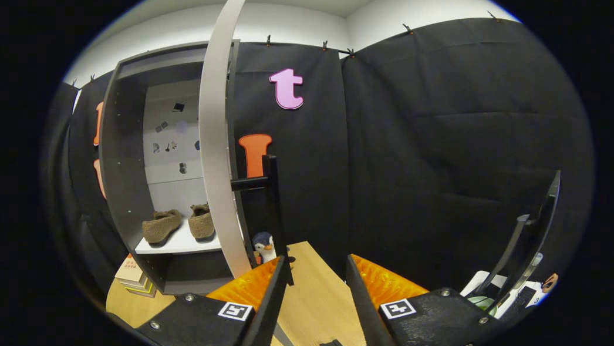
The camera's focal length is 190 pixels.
Okay, how far behind point (391, 111) does point (260, 83) sit? Give it in centimetres. Roughly 14.2 centimetres.
Assess if point (188, 268) is at a larger distance from the camera than point (329, 106). Reply YES or NO. NO.
How far is point (178, 228) from me, looking through this camera? Give it in centimetres. It's about 52.6 centimetres away.
